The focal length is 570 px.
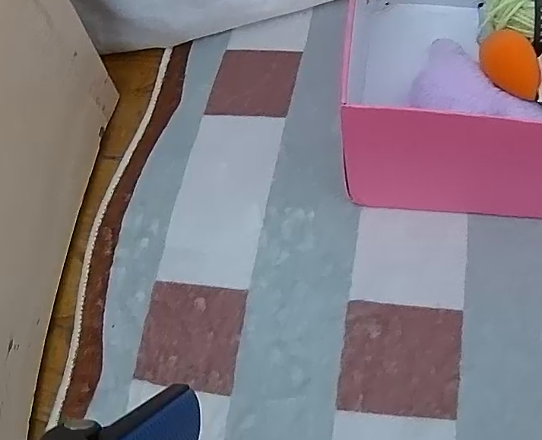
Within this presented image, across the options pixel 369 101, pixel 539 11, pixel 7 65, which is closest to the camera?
pixel 7 65

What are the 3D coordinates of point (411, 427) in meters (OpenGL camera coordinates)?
(0.080, -0.122, -0.312)

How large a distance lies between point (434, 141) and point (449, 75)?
12.3 centimetres

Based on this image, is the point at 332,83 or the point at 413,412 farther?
the point at 332,83

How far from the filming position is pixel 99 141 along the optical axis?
44.9 centimetres

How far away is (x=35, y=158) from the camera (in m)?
0.342

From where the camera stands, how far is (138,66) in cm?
47.7

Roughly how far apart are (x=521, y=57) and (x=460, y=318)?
18.2cm

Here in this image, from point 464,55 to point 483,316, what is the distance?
0.674 feet

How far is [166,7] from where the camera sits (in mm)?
426

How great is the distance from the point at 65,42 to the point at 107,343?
0.208 meters

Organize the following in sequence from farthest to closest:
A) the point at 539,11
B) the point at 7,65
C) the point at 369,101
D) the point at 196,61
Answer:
the point at 196,61
the point at 369,101
the point at 539,11
the point at 7,65

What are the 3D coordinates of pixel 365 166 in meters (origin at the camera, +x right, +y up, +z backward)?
(0.054, 0.031, -0.328)

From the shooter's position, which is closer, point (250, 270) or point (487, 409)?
point (487, 409)

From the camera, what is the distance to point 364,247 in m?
0.370

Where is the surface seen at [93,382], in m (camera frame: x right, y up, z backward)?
(-0.121, -0.104, -0.356)

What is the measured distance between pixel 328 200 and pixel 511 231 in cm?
12.7

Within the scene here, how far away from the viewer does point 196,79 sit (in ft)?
1.505

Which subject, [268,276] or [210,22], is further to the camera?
[210,22]

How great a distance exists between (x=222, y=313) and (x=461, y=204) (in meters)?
0.171

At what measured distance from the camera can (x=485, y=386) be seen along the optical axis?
0.316 m

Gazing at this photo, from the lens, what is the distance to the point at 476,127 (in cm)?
27.1

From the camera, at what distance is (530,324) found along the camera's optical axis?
1.076ft
